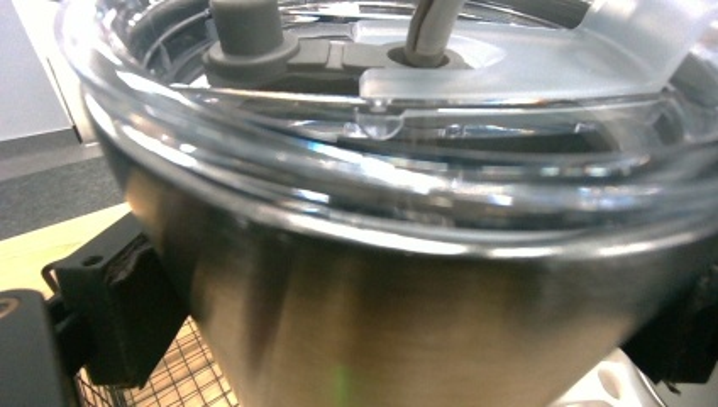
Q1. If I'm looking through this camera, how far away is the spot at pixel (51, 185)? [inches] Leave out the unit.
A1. 51.7

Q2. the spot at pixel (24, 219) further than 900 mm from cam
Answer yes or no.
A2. Yes.

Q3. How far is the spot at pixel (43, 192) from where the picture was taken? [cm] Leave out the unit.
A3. 128.1

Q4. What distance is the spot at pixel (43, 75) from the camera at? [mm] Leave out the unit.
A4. 1333

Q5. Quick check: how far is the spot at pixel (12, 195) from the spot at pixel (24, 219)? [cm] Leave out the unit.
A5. 15.2

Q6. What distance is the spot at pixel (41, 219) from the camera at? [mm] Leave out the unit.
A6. 1191

